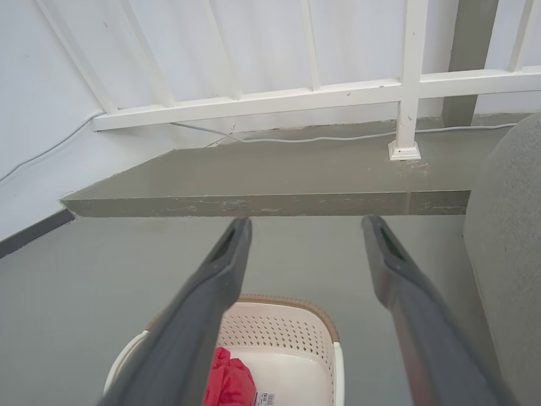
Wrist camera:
Input: How far is the spot at pixel (431, 84) located from the spot at pixel (443, 218)? Give it in cm. Reply in plain English.
Output: The real-world distance between the spot at pixel (431, 84) and the spot at pixel (443, 218) is approximately 29.6 cm.
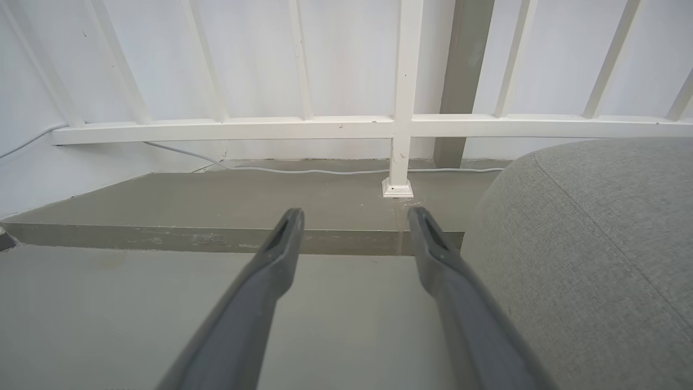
Input: How far is the white railing at (346, 126) located from the grey cushion at (595, 244)? Give it in cm. Reply in plain English.
Output: The real-world distance between the white railing at (346, 126) and the grey cushion at (595, 244) is approximately 46.3 cm.
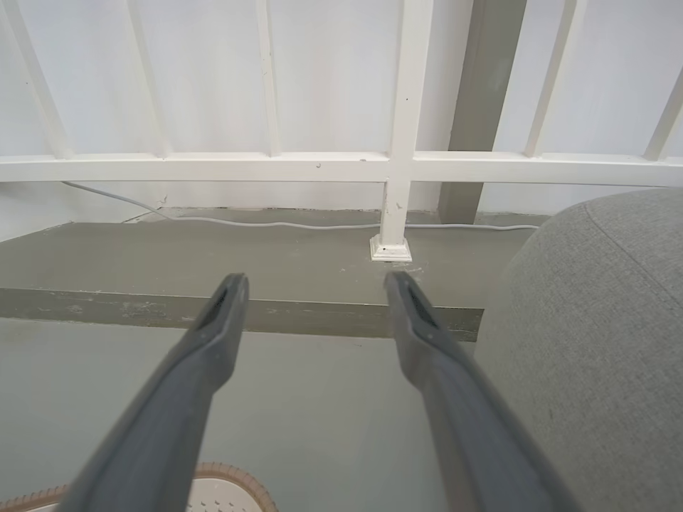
Input: How far is the white railing at (404, 128) located from the spot at pixel (124, 242)? Give it in cm. Reply in plain English.
Output: The real-world distance between the white railing at (404, 128) and the spot at pixel (124, 242) is approximately 60.3 cm.
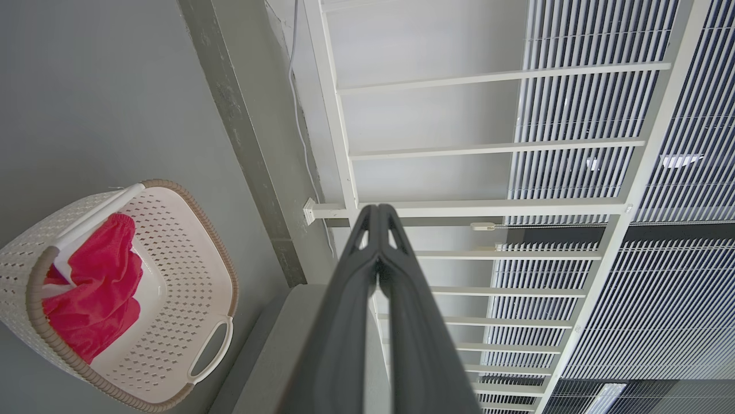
Input: How far is the spot at pixel (115, 106) located from the laundry basket at (173, 248)? Give it in cm. Reply in plain English.
Output: The real-world distance between the spot at pixel (115, 106) and the laundry basket at (173, 248) is approximately 25.2 cm.
